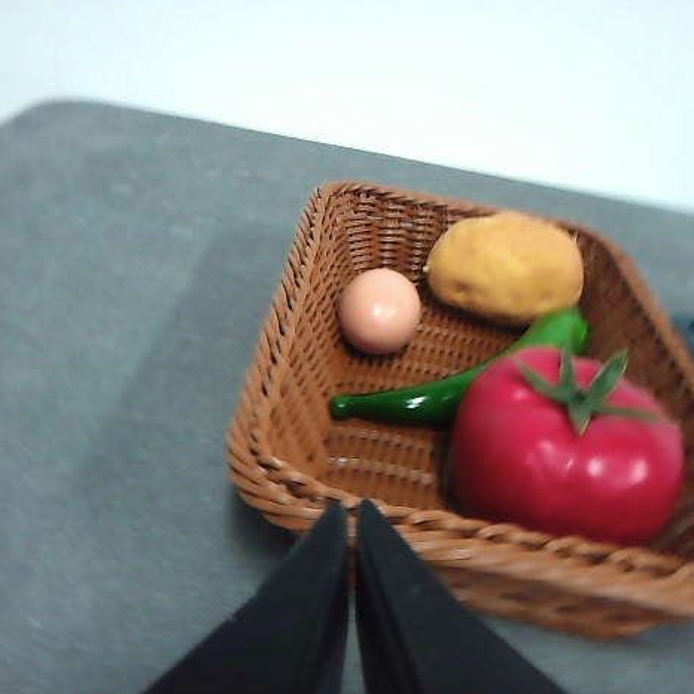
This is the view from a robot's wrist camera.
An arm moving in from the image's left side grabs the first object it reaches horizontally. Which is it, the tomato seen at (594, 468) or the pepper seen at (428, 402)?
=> The pepper.
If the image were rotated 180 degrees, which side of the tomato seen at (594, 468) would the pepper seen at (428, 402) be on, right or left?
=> Right.
